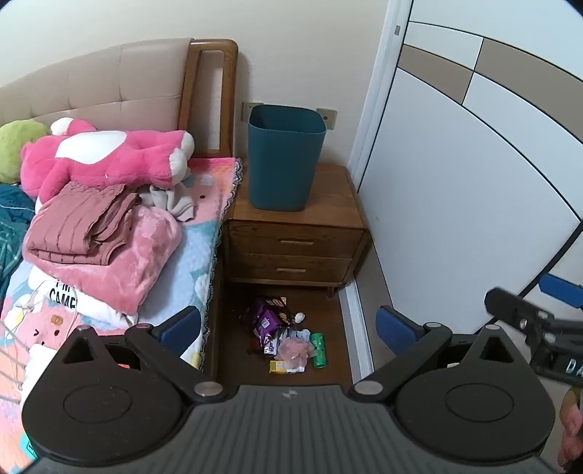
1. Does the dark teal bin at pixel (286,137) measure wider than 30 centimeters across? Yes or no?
no
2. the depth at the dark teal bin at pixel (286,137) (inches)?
26.0 inches
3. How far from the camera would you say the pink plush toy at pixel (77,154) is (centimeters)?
61.1 centimeters
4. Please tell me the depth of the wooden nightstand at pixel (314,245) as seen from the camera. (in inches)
37.1 inches
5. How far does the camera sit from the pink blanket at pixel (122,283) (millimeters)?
489 millimeters
